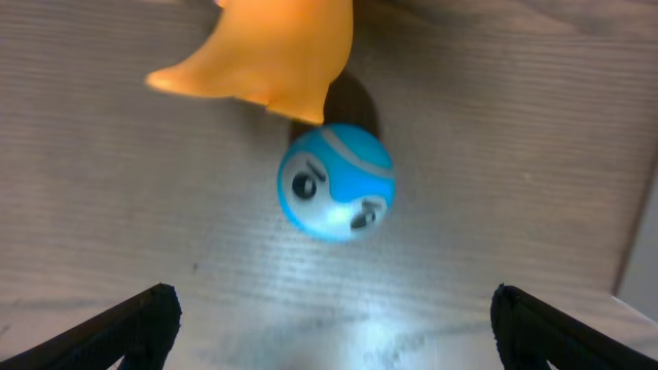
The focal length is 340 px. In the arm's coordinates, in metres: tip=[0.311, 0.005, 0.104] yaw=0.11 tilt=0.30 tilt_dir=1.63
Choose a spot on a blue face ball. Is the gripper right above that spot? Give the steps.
Blue face ball: at (336, 180)
Where the gripper would land: (327, 238)
Gap right in the picture ≈ 0.004 m
Gap up in the picture ≈ 0.029 m
Picture right, in the arm's axes = (cos(yaw), sin(yaw)) = (cos(0.11), sin(0.11)) = (0.994, 0.110)
Picture up, in the arm's axes = (-sin(yaw), cos(yaw)) = (-0.110, 0.994)
Move = gap right × picture right + gap up × picture up = 0.004 × (0.994, 0.110) + 0.029 × (-0.110, 0.994) = (0.001, 0.029) m
New position = tip + move = (0.311, 0.005) + (0.001, 0.029) = (0.312, 0.034) m
Length of the move = √(0.001² + 0.029²) = 0.029 m
Lined up (within 0.02 m)? 0.029 ≥ 0.02, so no
